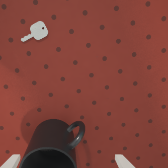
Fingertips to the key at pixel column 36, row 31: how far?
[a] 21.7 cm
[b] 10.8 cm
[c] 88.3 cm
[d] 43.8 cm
[a] 21.7 cm

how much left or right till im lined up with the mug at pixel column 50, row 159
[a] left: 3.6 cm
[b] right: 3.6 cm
[a] left: 3.6 cm

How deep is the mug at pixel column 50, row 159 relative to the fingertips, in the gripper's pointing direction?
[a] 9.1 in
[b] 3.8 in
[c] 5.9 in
[c] 5.9 in

